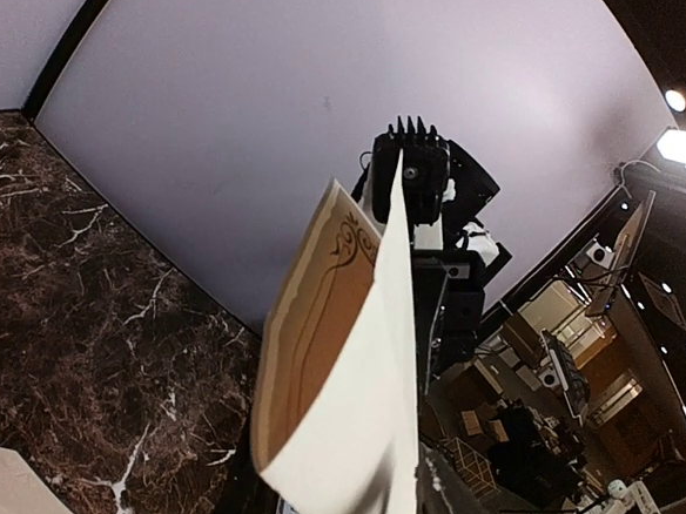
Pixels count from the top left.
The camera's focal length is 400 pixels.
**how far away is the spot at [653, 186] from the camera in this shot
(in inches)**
21.5 inches.

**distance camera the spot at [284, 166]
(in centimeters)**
69.0 centimeters.

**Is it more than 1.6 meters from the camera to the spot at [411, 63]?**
No.

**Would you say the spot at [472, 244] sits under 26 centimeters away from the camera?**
No.

